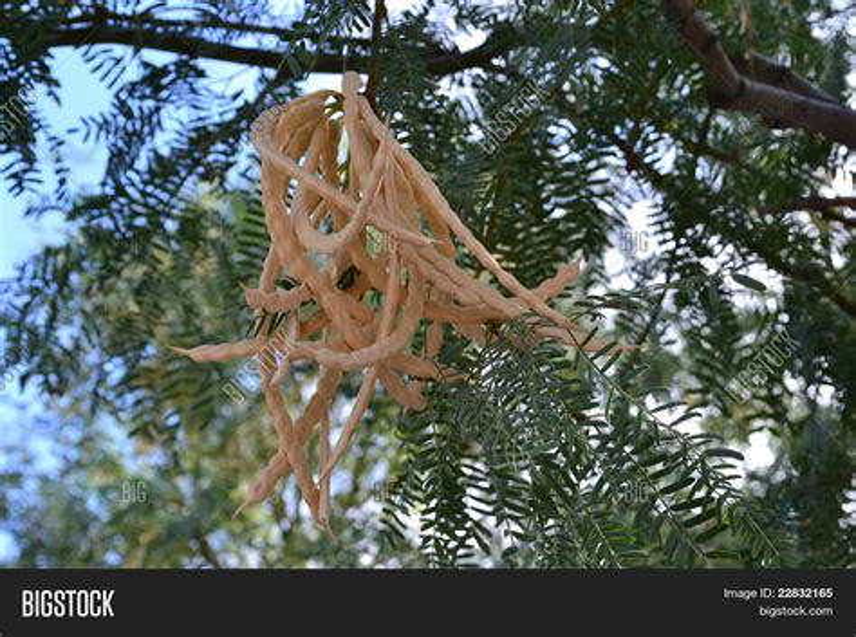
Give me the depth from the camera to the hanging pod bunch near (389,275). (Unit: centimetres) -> approximately 97.3 cm
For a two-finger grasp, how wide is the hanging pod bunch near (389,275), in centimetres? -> approximately 22.0 cm
